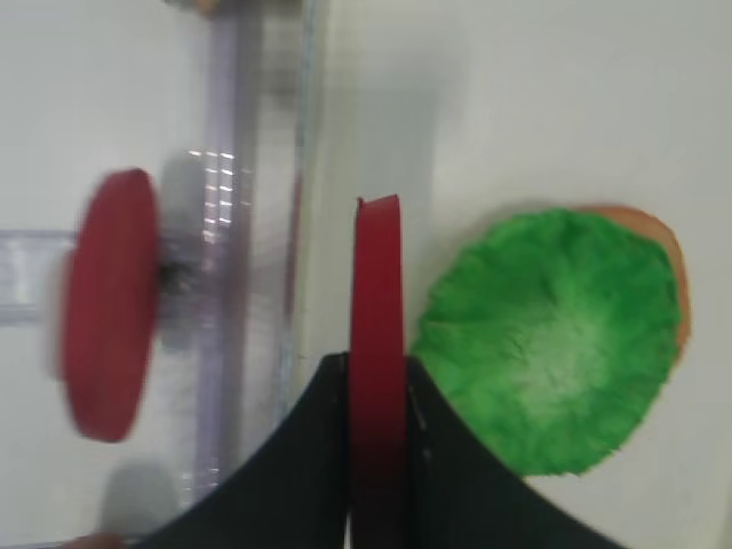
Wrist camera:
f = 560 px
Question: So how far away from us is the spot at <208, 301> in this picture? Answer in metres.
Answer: 0.215 m

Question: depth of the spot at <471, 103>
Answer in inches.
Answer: 8.6 in

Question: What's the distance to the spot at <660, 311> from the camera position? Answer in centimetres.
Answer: 22.9 cm

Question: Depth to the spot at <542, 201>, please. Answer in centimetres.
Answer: 23.1 cm

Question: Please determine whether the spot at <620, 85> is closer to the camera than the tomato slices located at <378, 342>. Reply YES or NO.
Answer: NO

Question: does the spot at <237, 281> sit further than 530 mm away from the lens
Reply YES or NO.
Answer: NO

